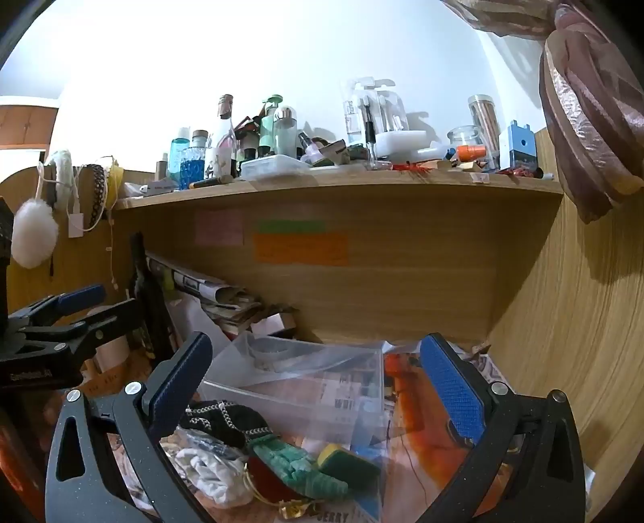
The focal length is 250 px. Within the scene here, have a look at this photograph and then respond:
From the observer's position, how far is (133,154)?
0.643m

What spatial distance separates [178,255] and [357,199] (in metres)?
0.492

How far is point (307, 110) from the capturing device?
0.475m

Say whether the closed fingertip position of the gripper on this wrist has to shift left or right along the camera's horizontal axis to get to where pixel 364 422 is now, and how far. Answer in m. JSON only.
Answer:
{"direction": "right", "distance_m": 0.057}

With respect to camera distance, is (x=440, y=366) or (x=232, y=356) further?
(x=232, y=356)

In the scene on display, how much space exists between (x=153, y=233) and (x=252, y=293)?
0.304 meters

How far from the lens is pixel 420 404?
1.105 feet

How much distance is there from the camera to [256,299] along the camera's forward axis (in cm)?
54.8

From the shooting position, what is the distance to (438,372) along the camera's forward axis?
86mm

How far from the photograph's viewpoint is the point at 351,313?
513 mm

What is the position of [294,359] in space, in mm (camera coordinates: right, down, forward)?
(-42, 182, 455)

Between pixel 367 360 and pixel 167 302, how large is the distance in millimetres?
394

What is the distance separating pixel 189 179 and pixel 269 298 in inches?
12.40

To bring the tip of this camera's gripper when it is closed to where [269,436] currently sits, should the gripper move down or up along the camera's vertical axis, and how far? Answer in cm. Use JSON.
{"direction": "down", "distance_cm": 15.0}

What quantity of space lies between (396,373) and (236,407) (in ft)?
1.031

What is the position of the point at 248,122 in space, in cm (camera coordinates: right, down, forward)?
(-13.7, -29.0, 43.0)

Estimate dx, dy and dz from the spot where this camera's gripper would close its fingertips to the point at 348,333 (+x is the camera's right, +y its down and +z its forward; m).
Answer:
(0.069, 0.110, 0.393)

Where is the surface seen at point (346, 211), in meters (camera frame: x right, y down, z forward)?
(0.060, -0.107, 0.477)

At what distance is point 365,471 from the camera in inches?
7.36

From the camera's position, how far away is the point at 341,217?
48.2 cm

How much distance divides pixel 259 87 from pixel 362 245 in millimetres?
472

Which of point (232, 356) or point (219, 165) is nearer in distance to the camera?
point (219, 165)

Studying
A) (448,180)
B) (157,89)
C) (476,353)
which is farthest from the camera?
(157,89)

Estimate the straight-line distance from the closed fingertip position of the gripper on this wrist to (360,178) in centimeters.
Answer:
18.5

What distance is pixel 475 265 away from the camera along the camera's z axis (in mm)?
421

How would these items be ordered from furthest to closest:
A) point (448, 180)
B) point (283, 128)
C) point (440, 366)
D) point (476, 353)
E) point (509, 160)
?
point (476, 353)
point (283, 128)
point (509, 160)
point (448, 180)
point (440, 366)
